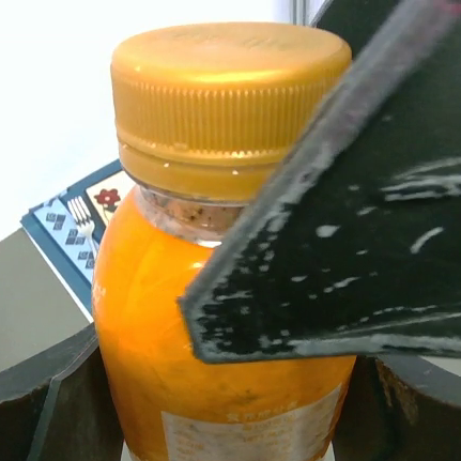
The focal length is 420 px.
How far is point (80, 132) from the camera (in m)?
0.700
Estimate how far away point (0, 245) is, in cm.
65.6
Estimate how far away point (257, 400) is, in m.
0.079
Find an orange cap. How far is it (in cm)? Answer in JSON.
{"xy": [215, 98], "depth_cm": 5.4}
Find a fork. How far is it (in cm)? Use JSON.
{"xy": [77, 208], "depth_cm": 66.8}
